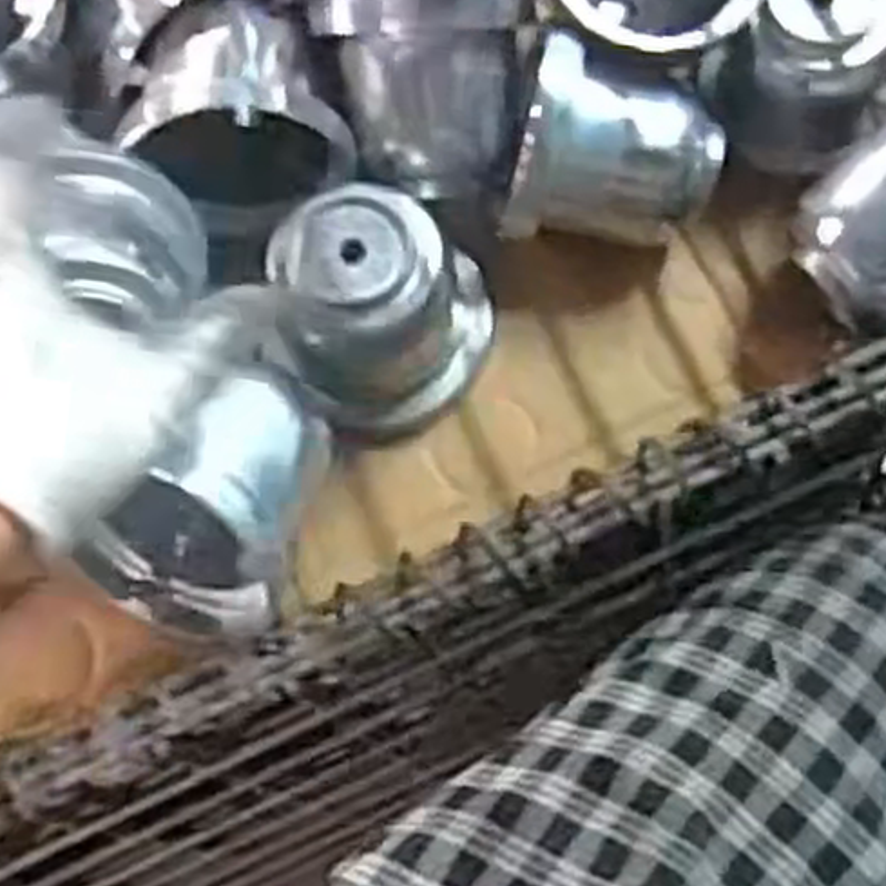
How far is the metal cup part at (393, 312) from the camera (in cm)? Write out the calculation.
Opposite edges: (320, 193), (427, 428)
Actual size ≈ 10.1 cm
Apparent size = √((427 - 320)² + (428 - 193)²) = 258 px
Focal length ≈ 1370 px
Depth = focal length · actual size / apparent size = 1370 · 10.1 / 258 = 53.6 cm
